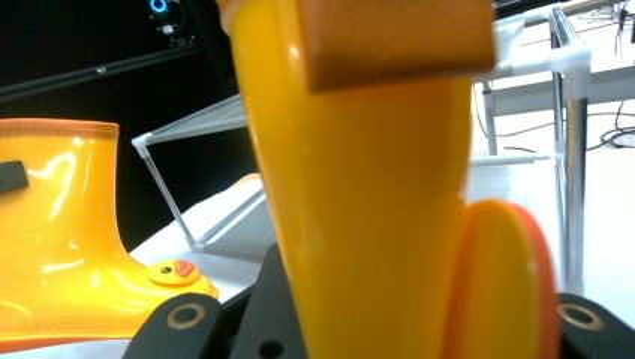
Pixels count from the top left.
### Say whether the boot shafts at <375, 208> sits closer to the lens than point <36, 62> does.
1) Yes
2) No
1

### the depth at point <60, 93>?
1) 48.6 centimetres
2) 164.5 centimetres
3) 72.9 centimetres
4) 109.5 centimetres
4

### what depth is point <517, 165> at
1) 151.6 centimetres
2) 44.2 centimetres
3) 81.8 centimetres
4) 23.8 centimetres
2

